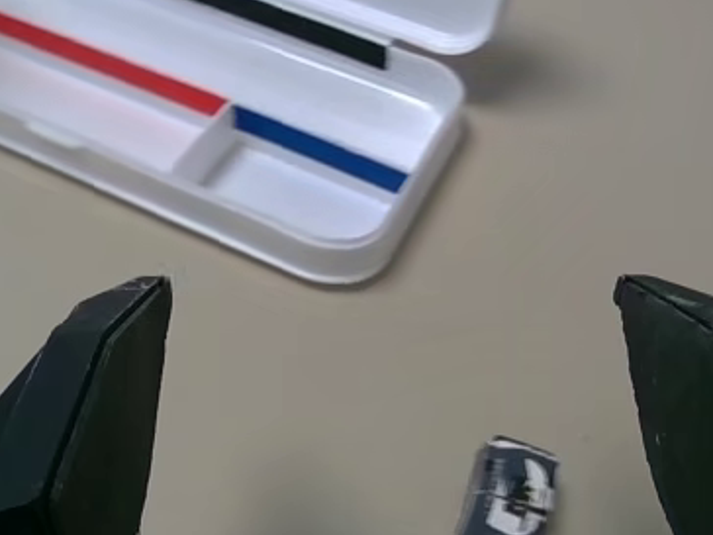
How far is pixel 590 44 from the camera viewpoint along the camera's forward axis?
271 mm

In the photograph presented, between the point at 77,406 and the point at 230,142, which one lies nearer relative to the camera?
the point at 77,406

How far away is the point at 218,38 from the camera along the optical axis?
0.268 meters

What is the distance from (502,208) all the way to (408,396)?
68 millimetres

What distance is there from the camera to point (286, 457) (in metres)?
0.176

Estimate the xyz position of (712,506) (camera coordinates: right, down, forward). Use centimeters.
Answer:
(4.2, 2.8, 9.2)

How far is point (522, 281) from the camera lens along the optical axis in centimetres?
20.9

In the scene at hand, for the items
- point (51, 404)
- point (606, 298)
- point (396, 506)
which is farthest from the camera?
point (606, 298)

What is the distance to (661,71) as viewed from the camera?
10.38 inches

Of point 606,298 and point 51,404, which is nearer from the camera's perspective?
point 51,404

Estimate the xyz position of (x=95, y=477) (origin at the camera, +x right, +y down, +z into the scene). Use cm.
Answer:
(-3.0, 2.4, 8.7)

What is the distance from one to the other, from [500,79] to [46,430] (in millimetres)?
210

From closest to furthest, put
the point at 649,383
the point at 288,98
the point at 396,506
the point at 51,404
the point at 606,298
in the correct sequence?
the point at 51,404, the point at 649,383, the point at 396,506, the point at 606,298, the point at 288,98

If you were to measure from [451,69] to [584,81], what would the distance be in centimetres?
4.4

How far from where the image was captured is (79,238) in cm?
21.1

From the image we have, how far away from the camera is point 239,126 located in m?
0.242

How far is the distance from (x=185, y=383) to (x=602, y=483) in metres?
0.099

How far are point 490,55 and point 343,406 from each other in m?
0.142

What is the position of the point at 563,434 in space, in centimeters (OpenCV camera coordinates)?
(4.8, 3.9, 18.2)

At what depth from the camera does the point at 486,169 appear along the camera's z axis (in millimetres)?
234

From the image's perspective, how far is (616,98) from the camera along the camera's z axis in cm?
25.4

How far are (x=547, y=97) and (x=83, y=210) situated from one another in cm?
15.0

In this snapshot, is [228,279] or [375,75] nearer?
[228,279]
